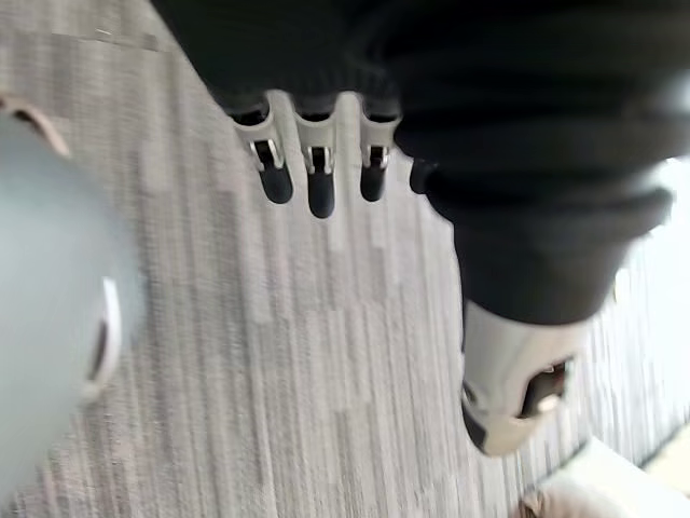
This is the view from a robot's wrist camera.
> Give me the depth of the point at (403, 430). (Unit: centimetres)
77.0cm.
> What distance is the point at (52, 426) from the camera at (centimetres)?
12.0cm.
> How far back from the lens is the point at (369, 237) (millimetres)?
742mm.
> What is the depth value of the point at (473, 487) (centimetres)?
87.9cm.
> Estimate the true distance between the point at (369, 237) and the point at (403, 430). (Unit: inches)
18.0in.
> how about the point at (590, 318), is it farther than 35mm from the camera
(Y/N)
Y.
